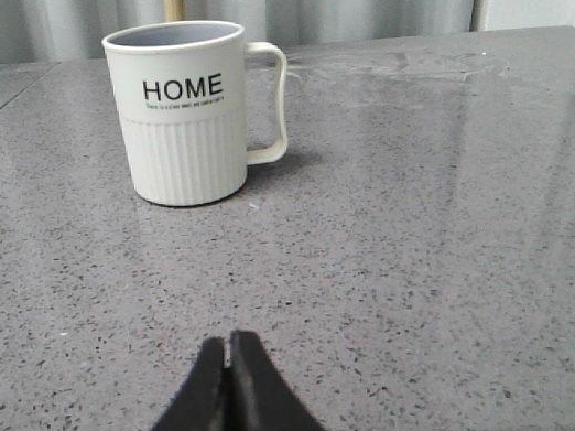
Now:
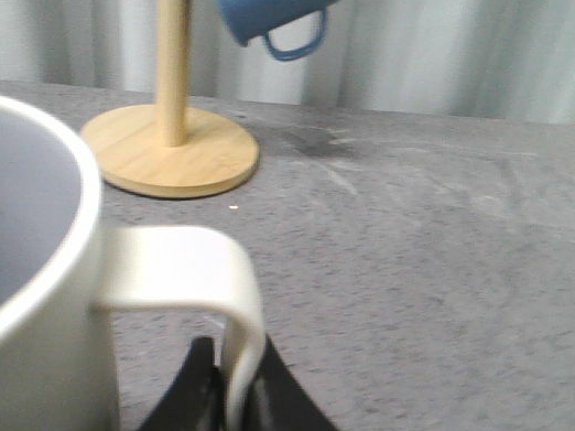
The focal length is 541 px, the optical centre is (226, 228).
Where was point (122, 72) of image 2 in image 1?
hidden
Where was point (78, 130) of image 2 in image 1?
hidden
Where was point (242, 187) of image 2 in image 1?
hidden
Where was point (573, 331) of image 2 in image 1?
[414, 104]
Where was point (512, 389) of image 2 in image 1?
[370, 123]
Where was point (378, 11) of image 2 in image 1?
out of view
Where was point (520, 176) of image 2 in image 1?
[409, 58]
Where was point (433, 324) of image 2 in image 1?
[333, 111]
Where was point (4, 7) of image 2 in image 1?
[59, 9]
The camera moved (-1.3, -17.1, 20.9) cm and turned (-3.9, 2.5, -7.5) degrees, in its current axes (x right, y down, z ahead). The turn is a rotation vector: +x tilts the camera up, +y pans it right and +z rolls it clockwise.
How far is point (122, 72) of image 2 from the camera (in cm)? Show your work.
Same point in image 1: hidden, so can't triangulate
Depth by eye: about 52.0 cm
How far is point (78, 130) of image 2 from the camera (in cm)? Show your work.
Same point in image 1: hidden, so can't triangulate
Depth by eye: about 42.2 cm
